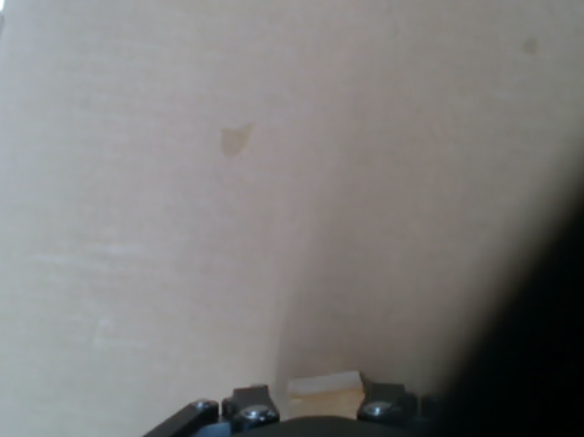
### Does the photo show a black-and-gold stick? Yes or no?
No

### Give a pixel on the tan cardboard sheet, and its distance along the optical axis in millimeters.
column 296, row 180, 277 millimetres

### Give the pixel coordinates of the block.
column 324, row 385

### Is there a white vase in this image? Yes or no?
No

